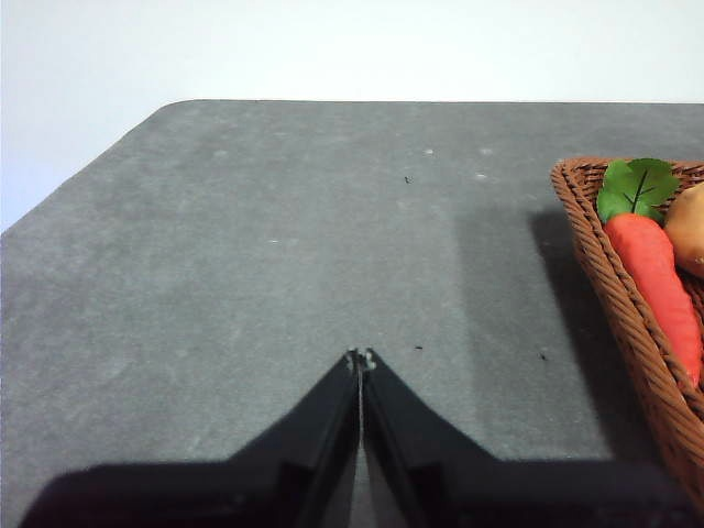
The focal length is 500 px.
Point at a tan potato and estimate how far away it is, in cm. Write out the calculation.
Position in the image: (685, 215)
Endpoints: (684, 190), (684, 268)
Size in pixels = 268 - 190 = 78 px
Actual size ≈ 5.4 cm
Depth = focal length · actual size / size in pixels = 500 · 5.4 / 78 = 34.6 cm
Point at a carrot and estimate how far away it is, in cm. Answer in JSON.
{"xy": [641, 242], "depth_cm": 31.2}
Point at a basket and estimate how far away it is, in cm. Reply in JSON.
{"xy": [673, 404], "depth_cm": 19.0}
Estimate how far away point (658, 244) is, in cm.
31.2
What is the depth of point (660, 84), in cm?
70.6
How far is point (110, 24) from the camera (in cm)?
67.2
